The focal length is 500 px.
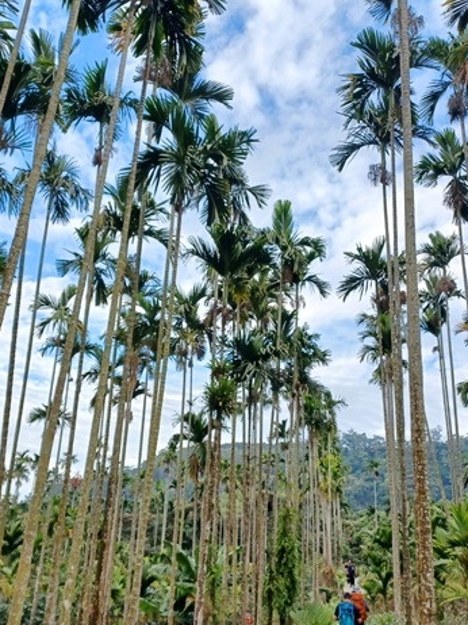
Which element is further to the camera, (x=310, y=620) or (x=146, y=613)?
(x=146, y=613)

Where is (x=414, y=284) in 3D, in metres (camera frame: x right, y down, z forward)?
(2.58, -0.39, 7.23)

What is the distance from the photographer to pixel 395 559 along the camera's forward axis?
14179mm

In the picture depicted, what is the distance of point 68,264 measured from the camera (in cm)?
1460

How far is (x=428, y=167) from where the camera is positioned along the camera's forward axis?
16927 millimetres

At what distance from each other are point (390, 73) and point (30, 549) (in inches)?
443

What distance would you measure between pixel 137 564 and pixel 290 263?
11667mm

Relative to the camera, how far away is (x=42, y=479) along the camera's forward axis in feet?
20.9

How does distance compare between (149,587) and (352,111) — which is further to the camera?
(149,587)

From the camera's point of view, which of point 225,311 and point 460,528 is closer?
point 460,528

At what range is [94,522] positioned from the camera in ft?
35.8

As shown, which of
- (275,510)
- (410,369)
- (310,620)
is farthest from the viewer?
(275,510)

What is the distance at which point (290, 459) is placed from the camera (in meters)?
18.2

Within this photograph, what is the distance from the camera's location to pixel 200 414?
15.8 meters

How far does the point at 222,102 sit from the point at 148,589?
16573 millimetres

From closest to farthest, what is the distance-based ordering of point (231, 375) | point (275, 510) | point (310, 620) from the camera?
point (310, 620)
point (231, 375)
point (275, 510)

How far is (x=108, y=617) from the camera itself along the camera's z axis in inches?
841

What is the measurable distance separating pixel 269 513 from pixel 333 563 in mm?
9748

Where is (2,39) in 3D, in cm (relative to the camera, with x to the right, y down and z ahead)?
(-437, -511, 963)

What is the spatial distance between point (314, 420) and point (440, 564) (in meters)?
13.5

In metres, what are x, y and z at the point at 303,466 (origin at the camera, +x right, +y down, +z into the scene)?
(5.05, 11.17, 35.95)

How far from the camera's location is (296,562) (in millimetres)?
12761

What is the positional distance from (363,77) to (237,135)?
325 cm
